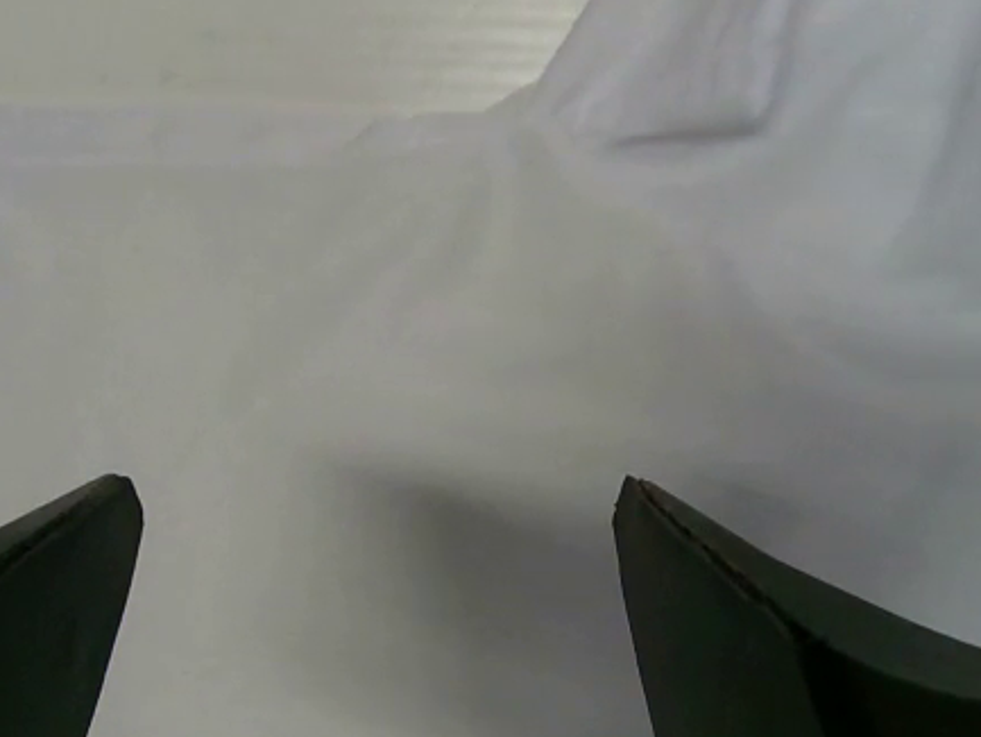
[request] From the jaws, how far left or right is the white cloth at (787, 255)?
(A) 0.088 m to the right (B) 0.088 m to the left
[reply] (A) 0.088 m to the right
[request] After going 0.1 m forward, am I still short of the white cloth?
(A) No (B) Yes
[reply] (A) No
